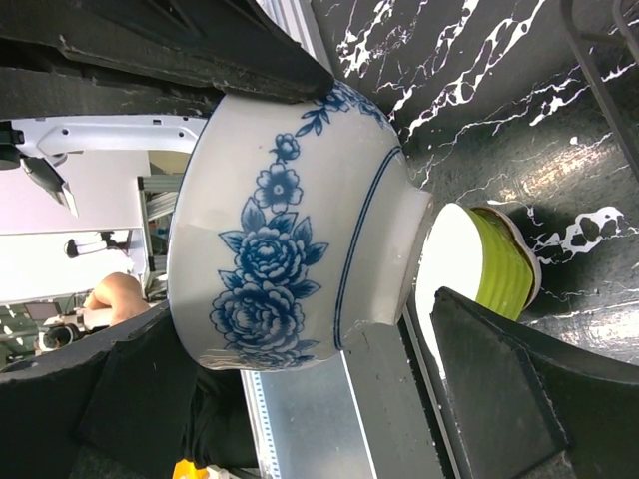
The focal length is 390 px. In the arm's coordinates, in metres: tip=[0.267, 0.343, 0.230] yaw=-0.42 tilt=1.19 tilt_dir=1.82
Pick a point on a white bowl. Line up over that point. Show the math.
White bowl: at (301, 219)
Spot straight below the gripper: (587, 260)
Gap right in the picture: about 0.038 m, after correcting for the viewing angle (in raw pixels, the point is left of the landing spot)
Gap up in the picture: about 0.028 m
Picture right, in the arm's axes = (cos(yaw), sin(yaw)) = (cos(-0.42), sin(-0.42)) = (0.913, -0.408)
Picture up, in the arm's axes = (-sin(yaw), cos(yaw)) = (0.408, 0.913)
Move = gap right * picture right + gap up * picture up = 0.038 * (0.913, -0.408) + 0.028 * (0.408, 0.913) = (0.046, 0.010) m
Goal = tip + move = (0.267, 0.343) + (0.046, 0.010) = (0.313, 0.353) m
Length of the move = sqrt(0.046^2 + 0.010^2) = 0.047 m
Lined up to begin with (within 0.02 m)? 0.047 >= 0.02, so no
